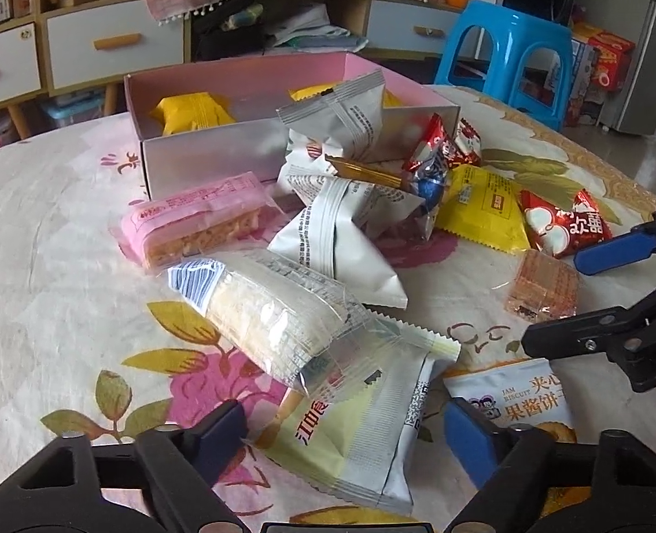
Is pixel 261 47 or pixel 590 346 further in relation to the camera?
pixel 261 47

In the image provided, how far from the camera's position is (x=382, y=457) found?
12.6 cm

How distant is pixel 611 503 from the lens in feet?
0.18

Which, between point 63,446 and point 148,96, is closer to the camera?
point 63,446

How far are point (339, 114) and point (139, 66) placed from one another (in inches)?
38.81

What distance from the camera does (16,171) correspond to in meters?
0.30

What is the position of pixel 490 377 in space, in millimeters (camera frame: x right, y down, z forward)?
(68, 45, 166)

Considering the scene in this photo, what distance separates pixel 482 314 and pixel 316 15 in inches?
48.06

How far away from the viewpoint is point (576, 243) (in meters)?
0.24

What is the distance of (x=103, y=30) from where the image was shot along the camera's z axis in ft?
2.79

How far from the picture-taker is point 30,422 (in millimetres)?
141

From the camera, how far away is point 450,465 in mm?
141

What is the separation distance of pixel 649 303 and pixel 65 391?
9.63 inches

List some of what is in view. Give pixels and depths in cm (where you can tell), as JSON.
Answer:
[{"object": "clear rice-cracker pack", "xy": [274, 319]}, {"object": "open pink box", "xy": [187, 148], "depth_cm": 25.0}, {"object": "jam biscuit pack", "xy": [517, 394], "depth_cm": 15.6}, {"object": "blue stool", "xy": [505, 47], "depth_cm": 100.9}, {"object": "wafer", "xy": [543, 284], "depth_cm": 19.5}, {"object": "pink bar", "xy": [196, 226], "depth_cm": 21.9}]

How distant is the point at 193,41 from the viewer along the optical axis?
1.00m

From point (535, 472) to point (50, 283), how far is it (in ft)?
0.79

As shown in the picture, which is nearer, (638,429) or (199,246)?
(638,429)

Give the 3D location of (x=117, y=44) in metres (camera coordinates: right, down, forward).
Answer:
(-0.530, -0.567, 0.891)
